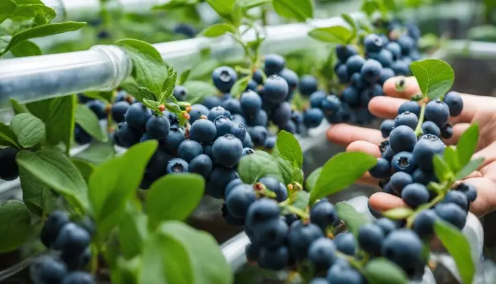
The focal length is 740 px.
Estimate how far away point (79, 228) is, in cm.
30.9
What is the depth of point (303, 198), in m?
0.34
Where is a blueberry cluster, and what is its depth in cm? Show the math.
Location: (418, 159)
Edges: (413, 101), (430, 231)
Size in the image = √((430 − 413)² + (231 − 101)²) = 131 px
True size ≈ 6.5 cm
Distance = focal length × true size / size in the image = 740 × 6.5 / 131 = 36.7 cm
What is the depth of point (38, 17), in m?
0.38
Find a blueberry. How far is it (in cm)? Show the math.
Location: (402, 248)
Edges: (385, 238), (420, 258)
Size in the image = √((420 − 385)² + (258 − 238)²) = 40 px
True size ≈ 1.6 cm
Distance = focal length × true size / size in the image = 740 × 1.6 / 40 = 29.6 cm
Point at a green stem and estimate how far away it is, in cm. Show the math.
Location: (420, 120)
Edges: (417, 135), (424, 102)
Size in the image = √((424 − 417)² + (135 − 102)²) = 34 px
True size ≈ 1.8 cm
Distance = focal length × true size / size in the image = 740 × 1.8 / 34 = 39.2 cm
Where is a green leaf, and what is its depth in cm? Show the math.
Location: (117, 184)
Edges: (98, 233), (148, 140)
Size in the image = √((148 − 98)² + (233 − 140)²) = 106 px
True size ≈ 4.4 cm
Distance = focal length × true size / size in the image = 740 × 4.4 / 106 = 30.7 cm
